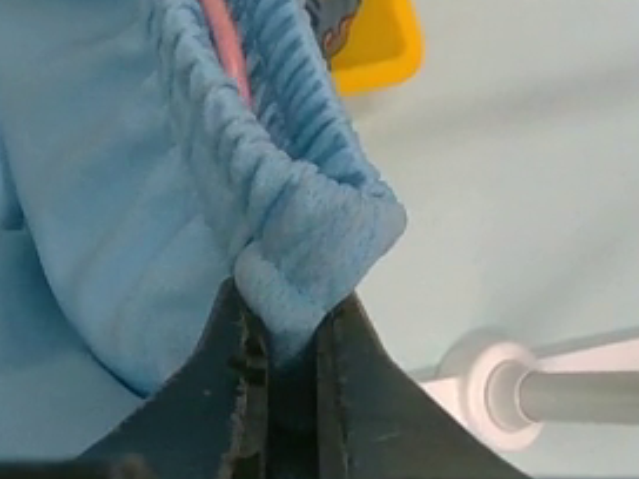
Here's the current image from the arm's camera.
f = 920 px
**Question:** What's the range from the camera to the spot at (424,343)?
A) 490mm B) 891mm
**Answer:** A

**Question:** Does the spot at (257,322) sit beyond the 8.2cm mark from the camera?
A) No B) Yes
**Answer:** B

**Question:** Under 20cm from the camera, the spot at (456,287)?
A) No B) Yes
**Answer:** A

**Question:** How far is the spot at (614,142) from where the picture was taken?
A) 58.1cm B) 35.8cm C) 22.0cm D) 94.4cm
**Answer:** A

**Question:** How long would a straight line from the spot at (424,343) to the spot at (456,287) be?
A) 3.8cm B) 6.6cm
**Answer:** A

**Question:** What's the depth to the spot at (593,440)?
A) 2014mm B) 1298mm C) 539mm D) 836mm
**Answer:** C

